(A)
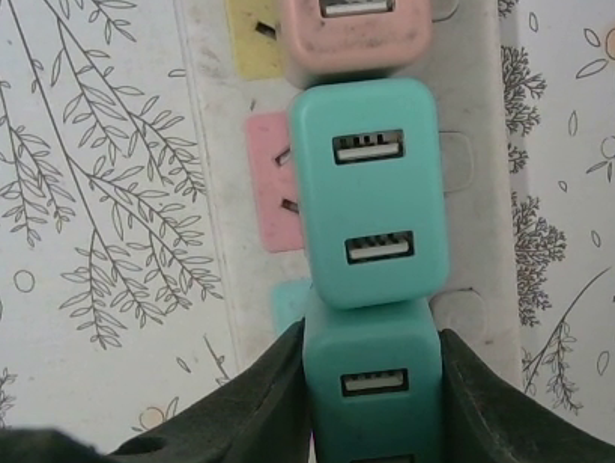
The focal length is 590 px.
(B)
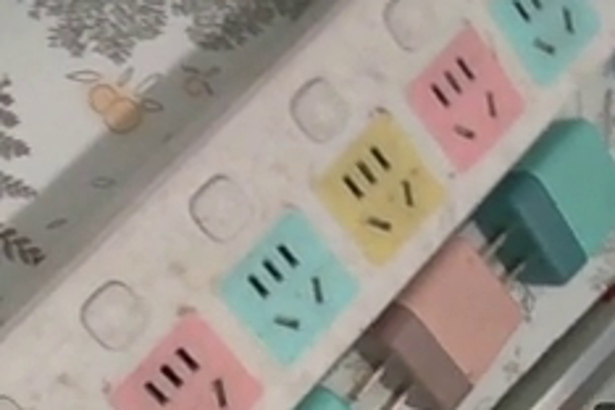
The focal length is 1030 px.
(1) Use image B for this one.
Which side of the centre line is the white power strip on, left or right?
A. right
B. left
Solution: B.
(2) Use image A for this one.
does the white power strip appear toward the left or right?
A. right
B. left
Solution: A.
